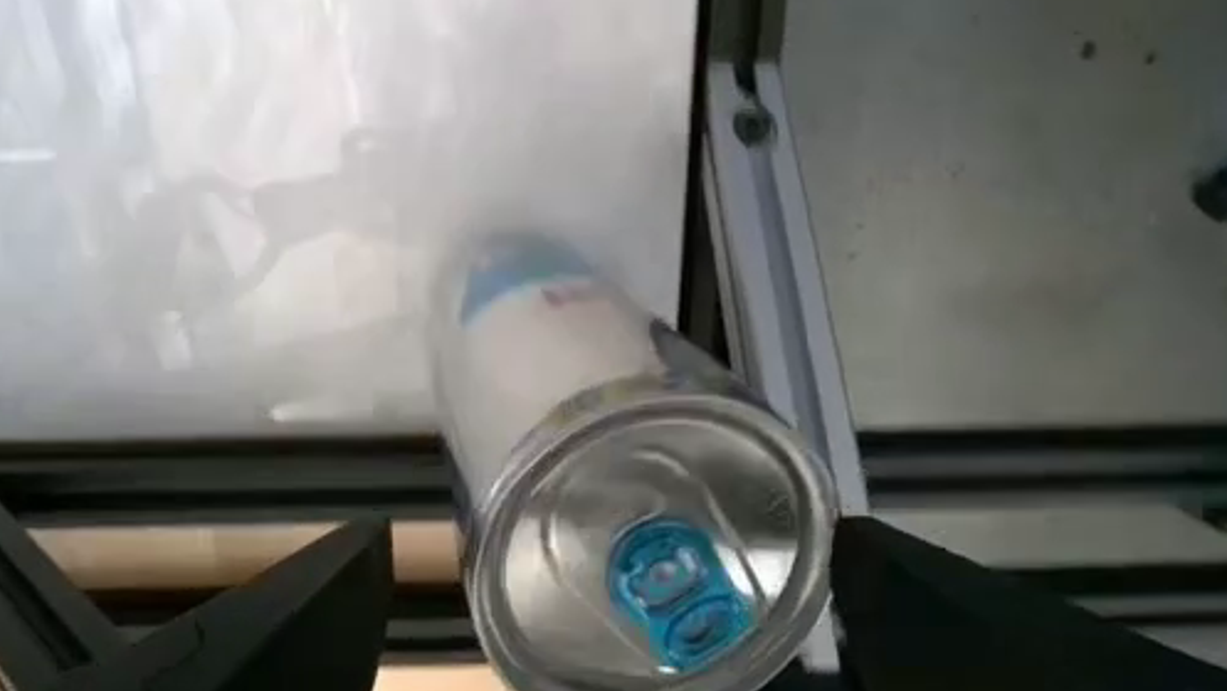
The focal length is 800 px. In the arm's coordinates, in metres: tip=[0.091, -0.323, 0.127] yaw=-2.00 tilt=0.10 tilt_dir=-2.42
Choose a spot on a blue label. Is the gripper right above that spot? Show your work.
Blue label: at (643, 549)
Spot straight below the gripper: (595, 495)
Error right in the picture ≈ 0.006 m
Error up in the picture ≈ -0.007 m
Picture right, in the arm's axes = (cos(yaw), sin(yaw)) = (cos(-2.00), sin(-2.00)) = (-0.416, -0.909)
Picture up, in the arm's axes = (-sin(yaw), cos(yaw)) = (0.909, -0.416)
Move = error right · picture right + error up · picture up = 0.006 · (-0.416, -0.909) + (-0.007) · (0.909, -0.416) = (-0.009, -0.003) m
Target = tip + move = (0.091, -0.323) + (-0.009, -0.003) = (0.082, -0.326) m
Length of the move = √((-0.009)² + (-0.003)²) = 0.009 m
Lined up (within 0.02 m)? 0.009 < 0.02, so yes
